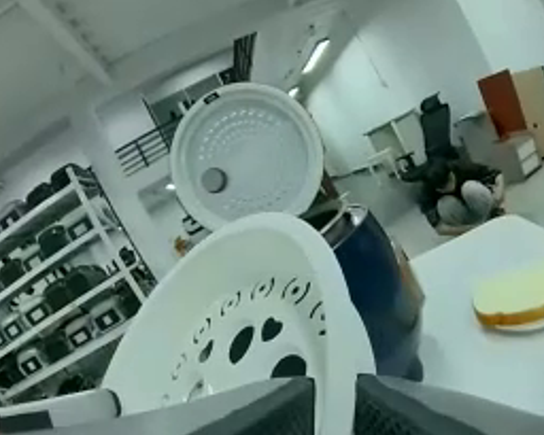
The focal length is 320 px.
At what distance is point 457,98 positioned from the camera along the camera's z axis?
3012 millimetres

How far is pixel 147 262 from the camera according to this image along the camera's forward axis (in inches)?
123.34

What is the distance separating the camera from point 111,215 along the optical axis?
10.154 ft

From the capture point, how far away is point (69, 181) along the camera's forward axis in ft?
8.739

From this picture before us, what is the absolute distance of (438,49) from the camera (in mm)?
2908

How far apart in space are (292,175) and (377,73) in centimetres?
427.4

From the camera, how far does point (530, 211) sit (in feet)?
6.133

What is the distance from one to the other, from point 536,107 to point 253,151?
10.521 feet

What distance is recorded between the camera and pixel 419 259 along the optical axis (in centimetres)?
64.5

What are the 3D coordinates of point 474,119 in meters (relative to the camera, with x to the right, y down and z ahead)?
(1.950, -0.979, 2.655)

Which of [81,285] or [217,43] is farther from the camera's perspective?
[217,43]

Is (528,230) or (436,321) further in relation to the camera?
(528,230)

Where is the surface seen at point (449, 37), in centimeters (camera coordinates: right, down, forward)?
(175.0, -189.0, 269.9)

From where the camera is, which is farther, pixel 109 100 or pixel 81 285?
pixel 109 100

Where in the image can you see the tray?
(247, 308)

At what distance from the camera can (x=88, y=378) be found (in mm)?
2961

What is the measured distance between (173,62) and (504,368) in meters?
3.512

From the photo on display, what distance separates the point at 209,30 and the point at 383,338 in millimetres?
3526
